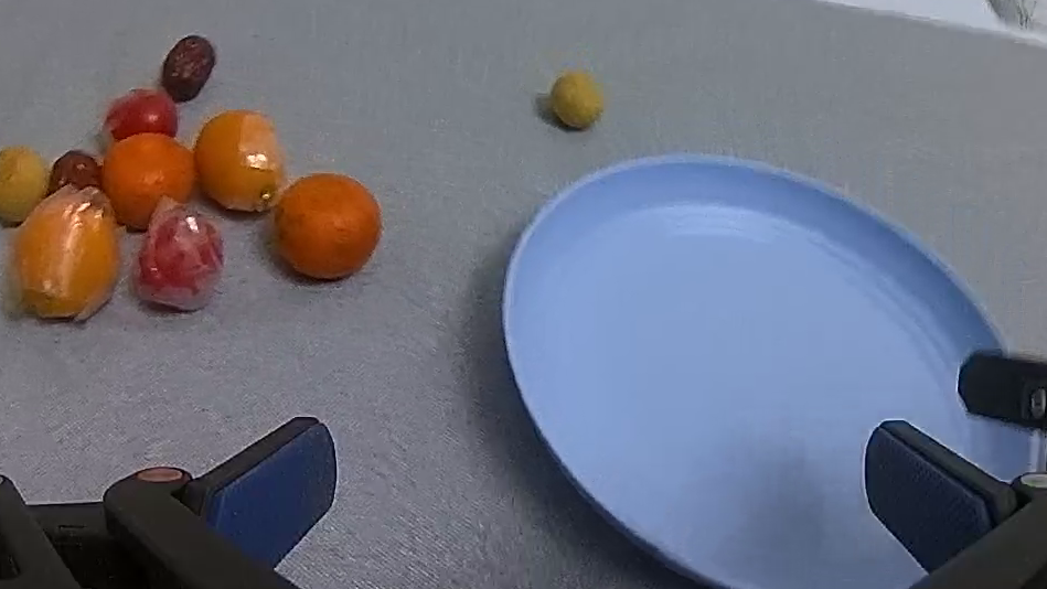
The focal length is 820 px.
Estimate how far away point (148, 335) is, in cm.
23.0
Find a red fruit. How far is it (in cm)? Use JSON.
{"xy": [148, 110], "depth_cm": 27.8}
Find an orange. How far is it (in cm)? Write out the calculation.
Location: (327, 221)
Endpoints: (327, 173), (327, 278)
Size in pixels = 278 - 173 = 105 px
Physical size ~ 3.5 cm
Distance from the camera = focal length * physical size / size in pixels = 820 * 3.5 / 105 = 27.3 cm
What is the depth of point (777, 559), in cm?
22.6
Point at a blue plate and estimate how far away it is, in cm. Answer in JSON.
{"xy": [713, 325], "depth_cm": 29.8}
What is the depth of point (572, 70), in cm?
42.2
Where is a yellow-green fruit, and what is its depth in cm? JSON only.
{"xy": [20, 171], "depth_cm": 24.0}
